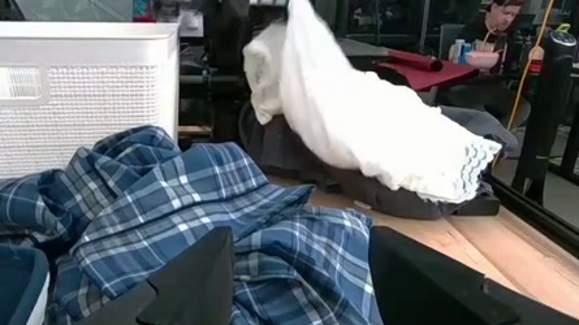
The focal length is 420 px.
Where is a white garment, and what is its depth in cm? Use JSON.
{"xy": [362, 122], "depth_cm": 49.5}
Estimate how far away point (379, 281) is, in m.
0.097
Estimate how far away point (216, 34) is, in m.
0.588
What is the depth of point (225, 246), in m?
0.090
